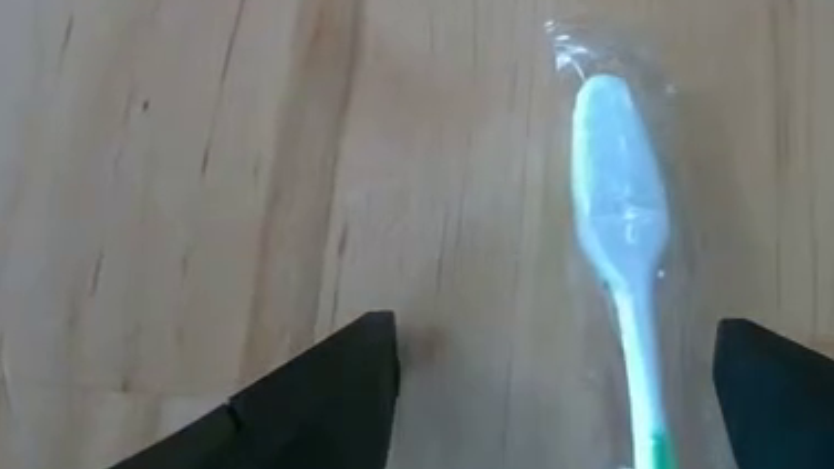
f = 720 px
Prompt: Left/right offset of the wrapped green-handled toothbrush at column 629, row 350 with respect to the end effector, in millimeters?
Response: right by 12 mm

